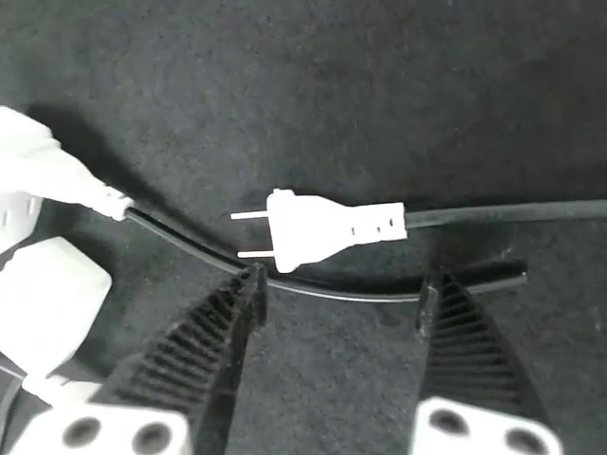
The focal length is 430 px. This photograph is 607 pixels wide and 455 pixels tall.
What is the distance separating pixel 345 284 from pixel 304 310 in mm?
18

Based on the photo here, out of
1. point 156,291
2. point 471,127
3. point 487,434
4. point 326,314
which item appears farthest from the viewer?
point 156,291

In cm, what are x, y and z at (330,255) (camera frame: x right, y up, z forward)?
(1.0, -1.0, 12.9)

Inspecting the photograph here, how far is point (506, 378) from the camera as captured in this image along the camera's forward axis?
0.084m

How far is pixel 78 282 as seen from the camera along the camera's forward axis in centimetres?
15.4

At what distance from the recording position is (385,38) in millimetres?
115

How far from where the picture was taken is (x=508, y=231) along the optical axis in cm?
11.9

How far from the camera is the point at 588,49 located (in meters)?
0.102

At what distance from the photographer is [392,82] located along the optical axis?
118mm

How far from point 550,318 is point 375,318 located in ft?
0.162

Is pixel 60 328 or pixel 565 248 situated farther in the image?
pixel 60 328

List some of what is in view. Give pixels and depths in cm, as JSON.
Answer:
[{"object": "white two-prong plug", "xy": [322, 227], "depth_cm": 12.6}]

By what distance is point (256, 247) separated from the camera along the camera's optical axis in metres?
0.145

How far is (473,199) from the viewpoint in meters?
0.119

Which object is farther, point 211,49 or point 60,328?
point 60,328

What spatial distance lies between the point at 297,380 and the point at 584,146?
11.4 centimetres

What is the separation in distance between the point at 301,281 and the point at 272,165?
0.039 meters

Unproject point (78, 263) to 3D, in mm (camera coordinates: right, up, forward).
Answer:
(-80, -15, 157)
